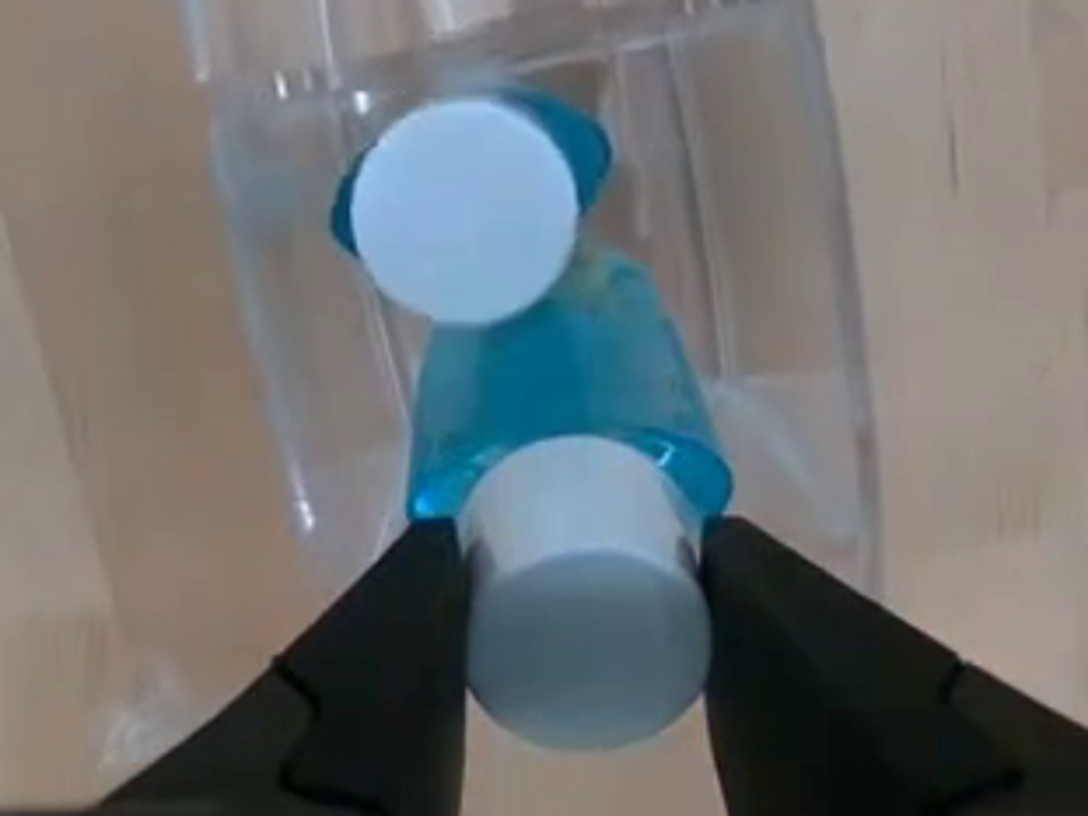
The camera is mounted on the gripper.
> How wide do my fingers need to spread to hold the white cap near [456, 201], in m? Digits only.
0.022
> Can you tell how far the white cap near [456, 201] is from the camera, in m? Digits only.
0.111
